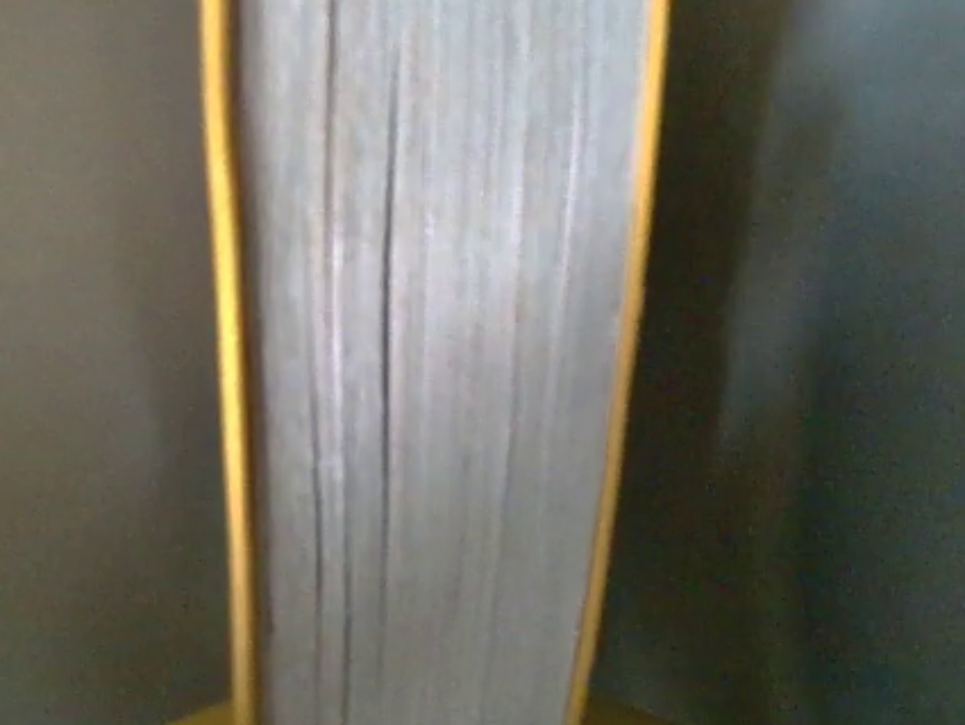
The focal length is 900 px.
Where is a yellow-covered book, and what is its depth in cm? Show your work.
Location: (434, 287)
Edge pixels: (223, 377), (627, 377)
Apparent size = 627 - 223 = 404 px
True size ≈ 2.1 cm
Distance = focal length × true size / apparent size = 900 × 2.1 / 404 = 4.7 cm
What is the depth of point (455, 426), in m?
0.045
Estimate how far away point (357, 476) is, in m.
0.045
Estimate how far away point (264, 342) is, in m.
0.045
